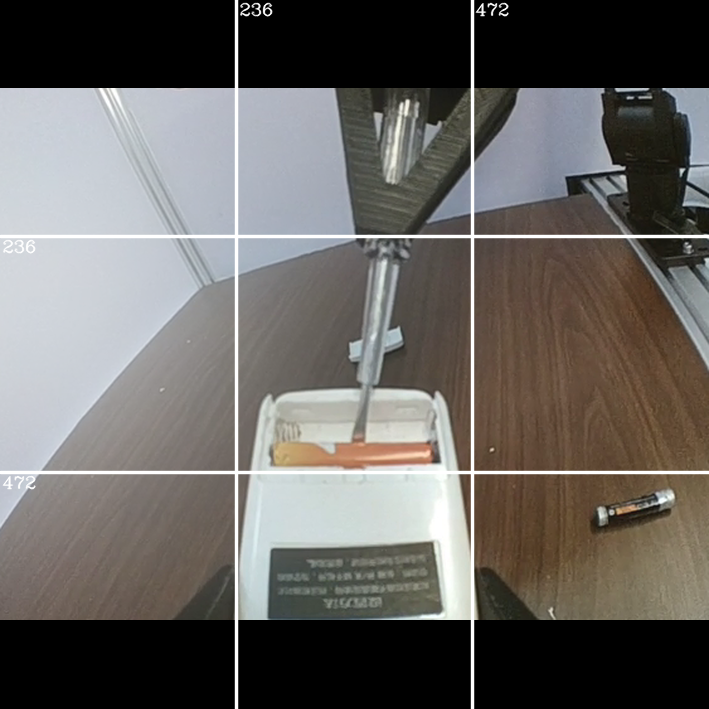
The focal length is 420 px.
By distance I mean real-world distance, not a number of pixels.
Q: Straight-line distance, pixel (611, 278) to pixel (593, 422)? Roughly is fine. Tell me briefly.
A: I'd say 18cm.
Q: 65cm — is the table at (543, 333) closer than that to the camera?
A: yes
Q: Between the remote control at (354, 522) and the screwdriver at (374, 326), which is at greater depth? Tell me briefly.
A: I think the screwdriver.
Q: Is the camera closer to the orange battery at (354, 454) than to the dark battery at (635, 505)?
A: yes
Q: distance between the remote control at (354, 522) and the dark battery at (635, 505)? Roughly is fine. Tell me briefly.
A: Around 16cm, point to point.
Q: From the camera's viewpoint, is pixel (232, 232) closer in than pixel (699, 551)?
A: no
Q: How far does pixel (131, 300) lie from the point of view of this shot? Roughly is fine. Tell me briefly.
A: 66cm from the camera.
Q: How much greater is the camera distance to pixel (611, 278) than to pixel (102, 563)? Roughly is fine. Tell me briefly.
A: Roughly 6cm farther from the camera.
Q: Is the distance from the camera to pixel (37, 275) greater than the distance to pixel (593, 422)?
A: yes
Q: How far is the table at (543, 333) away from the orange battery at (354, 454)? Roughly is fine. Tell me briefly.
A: I'd say 26cm.
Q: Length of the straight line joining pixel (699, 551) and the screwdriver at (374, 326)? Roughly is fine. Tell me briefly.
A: Best guess: 19cm.
